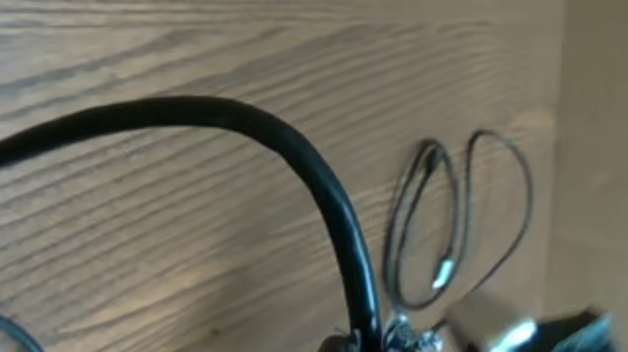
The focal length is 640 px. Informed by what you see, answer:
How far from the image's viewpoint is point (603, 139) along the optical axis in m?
0.91

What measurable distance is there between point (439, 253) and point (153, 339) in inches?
13.73

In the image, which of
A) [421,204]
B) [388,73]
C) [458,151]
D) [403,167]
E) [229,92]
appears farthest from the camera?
[458,151]

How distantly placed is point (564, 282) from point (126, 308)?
85.7 centimetres

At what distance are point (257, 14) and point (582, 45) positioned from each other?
712mm

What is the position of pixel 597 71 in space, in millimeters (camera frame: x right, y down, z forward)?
(420, -154, 897)

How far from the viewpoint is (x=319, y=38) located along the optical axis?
0.39 meters

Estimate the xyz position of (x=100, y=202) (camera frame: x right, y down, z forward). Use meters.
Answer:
(-0.089, 0.011, 0.279)

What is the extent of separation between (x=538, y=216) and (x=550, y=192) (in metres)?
0.06

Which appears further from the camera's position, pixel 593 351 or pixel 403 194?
pixel 403 194

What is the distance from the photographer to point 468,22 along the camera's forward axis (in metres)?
0.59

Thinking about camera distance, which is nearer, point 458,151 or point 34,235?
point 34,235

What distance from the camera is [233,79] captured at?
335mm

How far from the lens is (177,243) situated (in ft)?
1.05

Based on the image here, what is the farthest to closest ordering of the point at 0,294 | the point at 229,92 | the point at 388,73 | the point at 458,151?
1. the point at 458,151
2. the point at 388,73
3. the point at 229,92
4. the point at 0,294

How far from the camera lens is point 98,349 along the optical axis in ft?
0.95

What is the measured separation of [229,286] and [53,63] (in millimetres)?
158

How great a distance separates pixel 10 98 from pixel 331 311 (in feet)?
0.90

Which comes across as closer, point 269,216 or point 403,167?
point 269,216

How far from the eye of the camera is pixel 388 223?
50.8cm

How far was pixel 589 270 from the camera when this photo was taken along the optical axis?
3.180 ft

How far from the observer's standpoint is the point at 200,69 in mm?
314

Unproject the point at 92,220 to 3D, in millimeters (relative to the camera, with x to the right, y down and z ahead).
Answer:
(-91, 18, 277)
